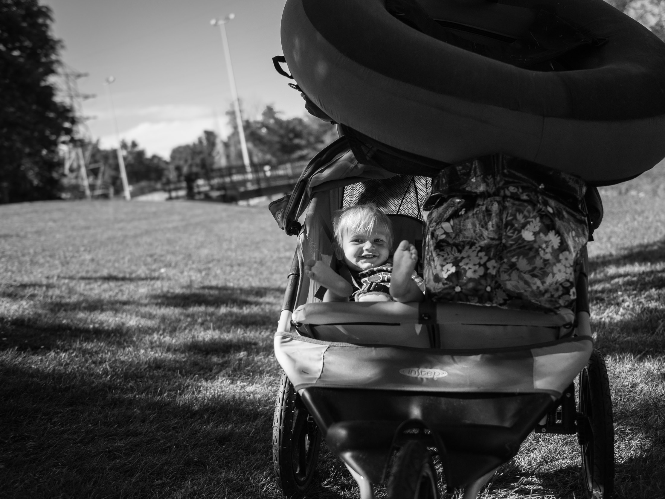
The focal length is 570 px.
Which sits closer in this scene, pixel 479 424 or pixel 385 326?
pixel 479 424

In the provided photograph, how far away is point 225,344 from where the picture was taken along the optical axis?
4240 millimetres

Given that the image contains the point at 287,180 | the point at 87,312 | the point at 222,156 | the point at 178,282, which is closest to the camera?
the point at 87,312

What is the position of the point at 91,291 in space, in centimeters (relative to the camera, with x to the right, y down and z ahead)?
(-245, 43, 587)

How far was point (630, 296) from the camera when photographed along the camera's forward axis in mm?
4505

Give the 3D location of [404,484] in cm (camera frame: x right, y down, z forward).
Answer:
(20, 64, 156)

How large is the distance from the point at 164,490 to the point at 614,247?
227 inches

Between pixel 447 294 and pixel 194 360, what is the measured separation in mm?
2386

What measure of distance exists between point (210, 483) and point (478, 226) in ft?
5.21

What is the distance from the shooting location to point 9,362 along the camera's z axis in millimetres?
3515

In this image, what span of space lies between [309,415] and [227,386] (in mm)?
1201

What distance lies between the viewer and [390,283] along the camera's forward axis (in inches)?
98.4

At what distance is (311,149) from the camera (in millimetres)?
56538

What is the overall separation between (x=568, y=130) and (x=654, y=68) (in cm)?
59

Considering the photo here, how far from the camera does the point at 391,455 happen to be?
1.71 metres

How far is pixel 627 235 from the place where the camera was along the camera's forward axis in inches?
280

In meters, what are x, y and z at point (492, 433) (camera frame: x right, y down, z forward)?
(0.48, 0.55, 1.69)

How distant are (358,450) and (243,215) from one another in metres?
13.6

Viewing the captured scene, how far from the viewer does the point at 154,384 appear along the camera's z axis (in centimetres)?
346

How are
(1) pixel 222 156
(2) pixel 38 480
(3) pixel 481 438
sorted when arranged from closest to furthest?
(3) pixel 481 438
(2) pixel 38 480
(1) pixel 222 156

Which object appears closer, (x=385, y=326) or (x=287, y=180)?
(x=385, y=326)

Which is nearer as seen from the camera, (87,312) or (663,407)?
(663,407)

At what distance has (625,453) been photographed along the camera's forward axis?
98.5 inches
